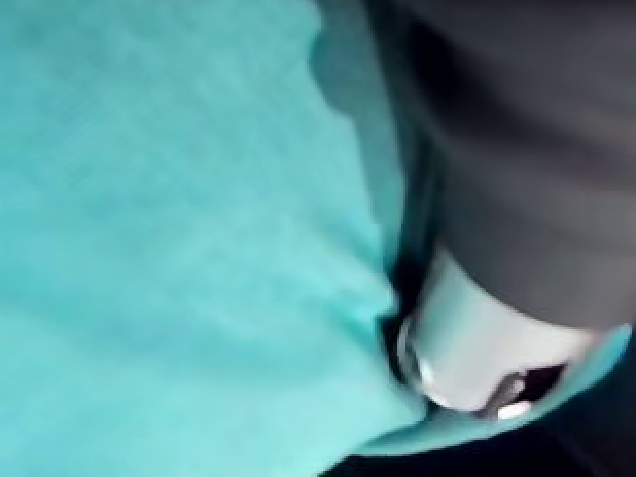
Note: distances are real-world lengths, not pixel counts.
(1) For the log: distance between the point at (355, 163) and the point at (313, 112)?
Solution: 1.2 centimeters
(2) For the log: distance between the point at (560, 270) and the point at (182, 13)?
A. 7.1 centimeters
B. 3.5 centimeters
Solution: A
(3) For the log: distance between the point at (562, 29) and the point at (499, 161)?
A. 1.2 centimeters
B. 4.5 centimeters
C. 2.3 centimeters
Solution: C
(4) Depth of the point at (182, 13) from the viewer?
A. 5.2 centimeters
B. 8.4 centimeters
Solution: B
